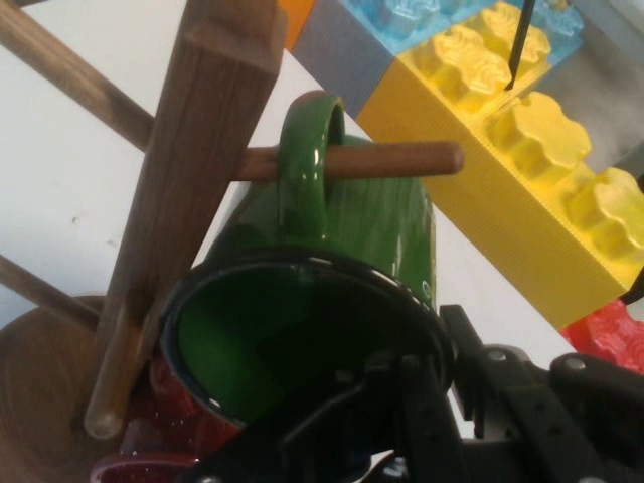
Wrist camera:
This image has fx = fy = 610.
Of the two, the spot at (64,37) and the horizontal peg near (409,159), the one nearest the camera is the horizontal peg near (409,159).
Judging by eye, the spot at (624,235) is 78.8 centimetres from the camera.
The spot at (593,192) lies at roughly 80.2 centimetres from the camera.
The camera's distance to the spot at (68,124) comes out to 46.8 centimetres.
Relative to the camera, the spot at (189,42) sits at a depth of 12.8 centimetres.
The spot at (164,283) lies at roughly 20.1 centimetres from the camera.
